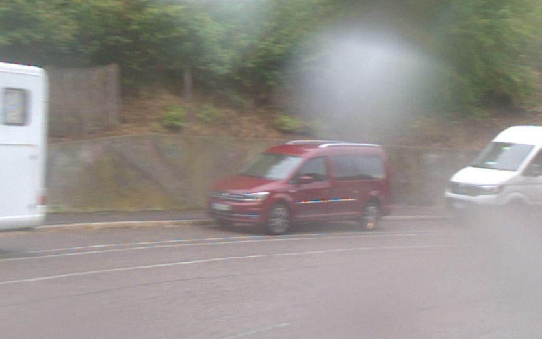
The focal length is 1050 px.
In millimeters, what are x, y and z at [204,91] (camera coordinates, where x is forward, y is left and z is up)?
(27921, 1770, 1957)

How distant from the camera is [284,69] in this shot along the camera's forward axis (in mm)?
31274

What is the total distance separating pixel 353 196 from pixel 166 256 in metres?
7.21

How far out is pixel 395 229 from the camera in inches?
966

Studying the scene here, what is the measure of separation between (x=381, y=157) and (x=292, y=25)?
6355 millimetres

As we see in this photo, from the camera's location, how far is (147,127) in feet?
83.8

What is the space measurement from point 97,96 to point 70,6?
9.23 feet

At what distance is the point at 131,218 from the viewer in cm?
2208

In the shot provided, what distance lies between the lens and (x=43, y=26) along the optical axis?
2300cm

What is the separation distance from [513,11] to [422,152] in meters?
6.42

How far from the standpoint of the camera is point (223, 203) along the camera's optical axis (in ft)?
71.4

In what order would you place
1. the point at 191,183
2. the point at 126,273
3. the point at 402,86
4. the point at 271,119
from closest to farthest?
the point at 126,273 < the point at 191,183 < the point at 271,119 < the point at 402,86

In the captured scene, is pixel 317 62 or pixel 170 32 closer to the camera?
pixel 170 32

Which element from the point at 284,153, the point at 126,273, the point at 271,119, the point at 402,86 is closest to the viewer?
the point at 126,273

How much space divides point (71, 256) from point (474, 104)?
19804 millimetres

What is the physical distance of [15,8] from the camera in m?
22.6

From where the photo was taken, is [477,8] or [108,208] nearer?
[108,208]

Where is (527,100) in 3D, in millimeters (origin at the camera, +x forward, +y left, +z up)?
(34222, -8380, 2152)

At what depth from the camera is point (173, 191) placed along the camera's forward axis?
2528cm

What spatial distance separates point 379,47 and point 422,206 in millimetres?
4552

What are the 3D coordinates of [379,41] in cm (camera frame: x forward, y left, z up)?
(3196, -330, 371)

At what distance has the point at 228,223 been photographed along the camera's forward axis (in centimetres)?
2285

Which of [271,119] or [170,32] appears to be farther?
[271,119]
